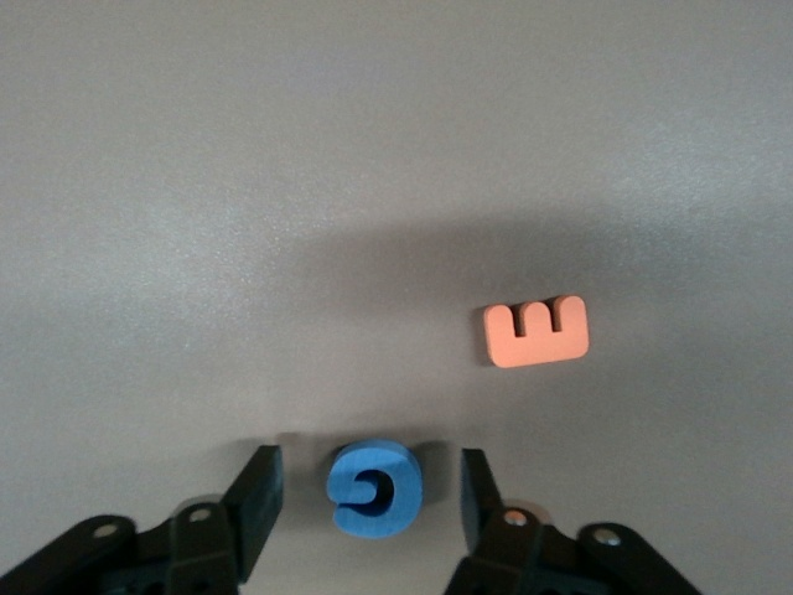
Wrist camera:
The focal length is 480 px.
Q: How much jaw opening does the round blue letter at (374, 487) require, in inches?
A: 1.3 in
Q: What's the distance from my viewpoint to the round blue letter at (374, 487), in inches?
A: 6.3 in
